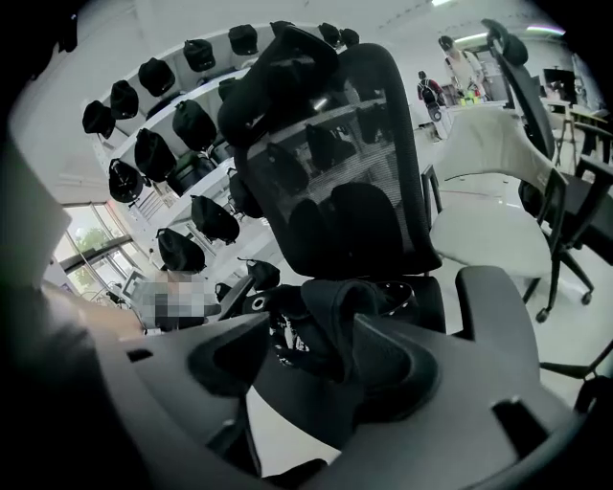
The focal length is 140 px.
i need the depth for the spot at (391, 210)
It's roughly 28.6 cm from the lens.
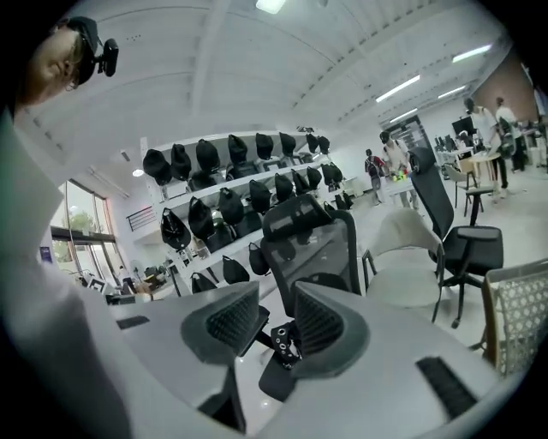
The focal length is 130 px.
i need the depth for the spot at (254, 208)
It's roughly 99.1 cm from the lens.
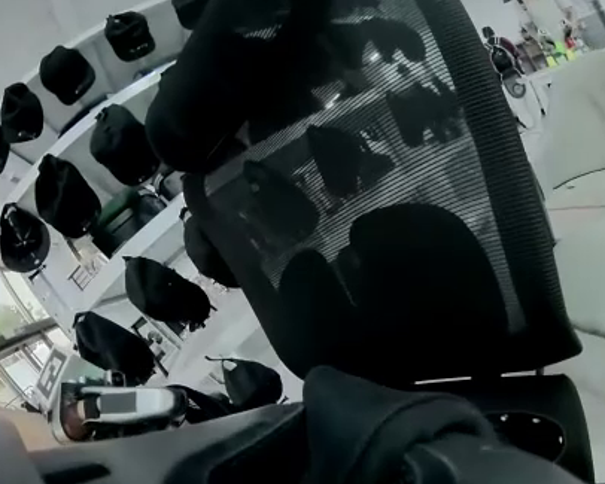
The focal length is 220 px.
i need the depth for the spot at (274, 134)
It's roughly 31.0 cm from the lens.
